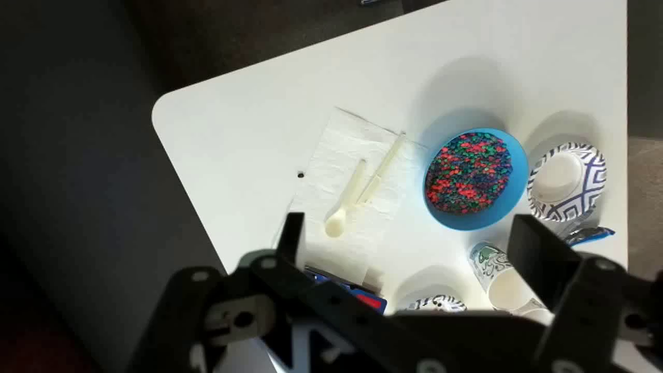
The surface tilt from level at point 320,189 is 0 degrees.
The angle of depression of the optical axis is 68 degrees.
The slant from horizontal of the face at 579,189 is 43 degrees.
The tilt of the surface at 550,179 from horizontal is 0 degrees.
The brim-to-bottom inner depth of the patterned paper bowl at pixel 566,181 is 3.4 centimeters.
